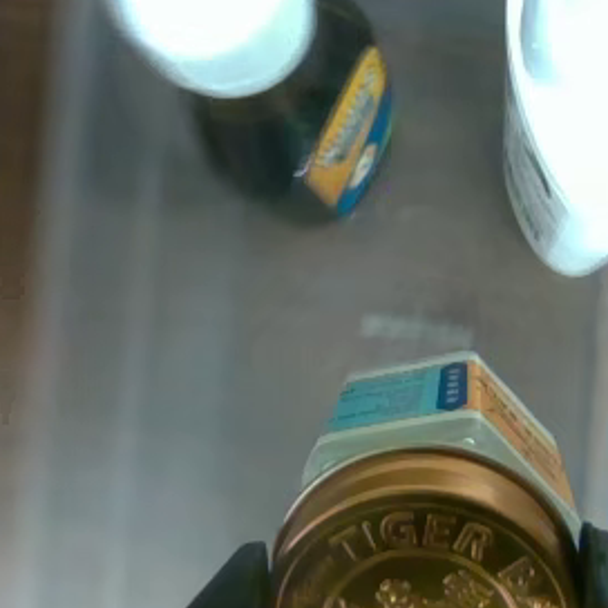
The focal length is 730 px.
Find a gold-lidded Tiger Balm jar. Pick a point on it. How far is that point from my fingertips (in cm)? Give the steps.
Where the fingertips would meet: at (383, 583), depth ~ 9.5 cm
Gold-lidded Tiger Balm jar: at (423, 553), depth ~ 7.9 cm
Forward = object depth - fingertip depth = 7.9 - 9.5 = -1.6 cm
Right of the fingertips ~ 0.4 cm
Down from the fingertips ~ -0.9 cm
Total distance = sqrt(forward**2 + right**2 + down**2) = sqrt((-1.6)**2 + 0.4**2 + (-0.9)**2) = 1.9 cm
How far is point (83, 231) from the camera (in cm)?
24.0
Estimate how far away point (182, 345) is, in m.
0.236
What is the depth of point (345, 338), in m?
0.231
